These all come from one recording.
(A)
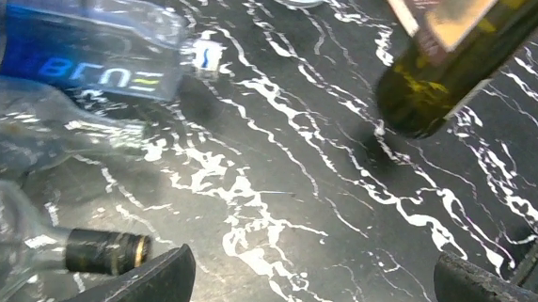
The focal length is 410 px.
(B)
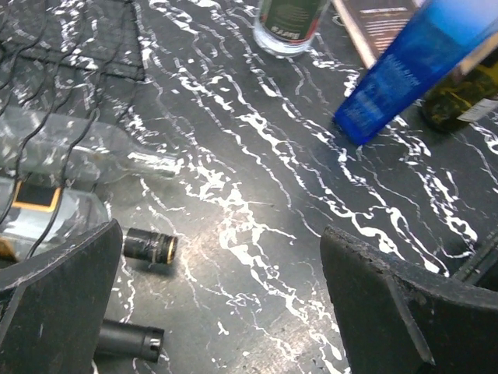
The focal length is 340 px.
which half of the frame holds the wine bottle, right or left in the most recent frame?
right
